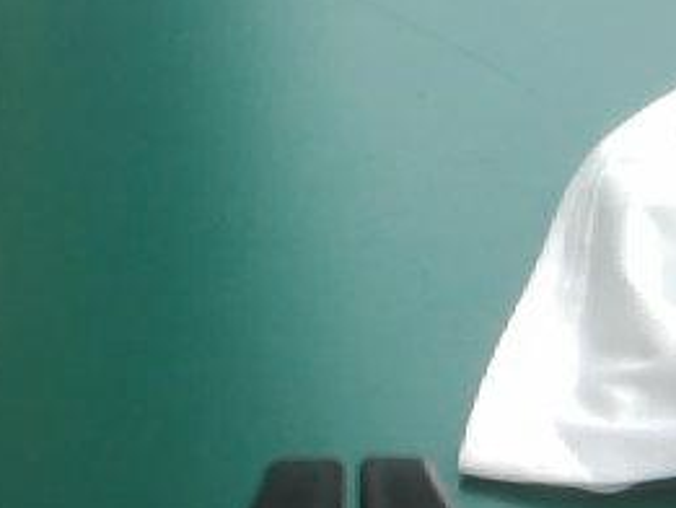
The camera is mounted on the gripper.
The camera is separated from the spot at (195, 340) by 39.8cm.
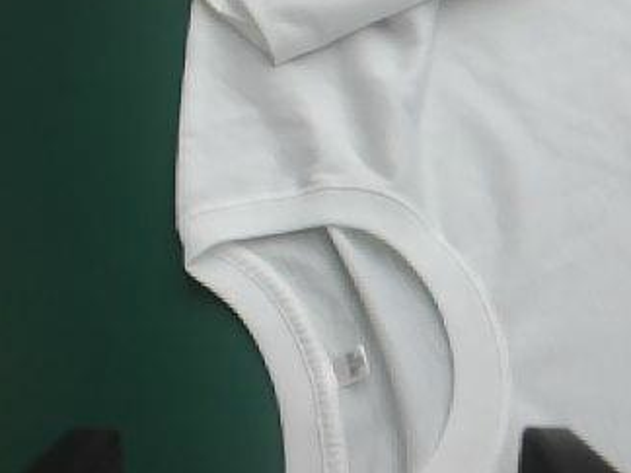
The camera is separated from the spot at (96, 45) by 50.9cm.
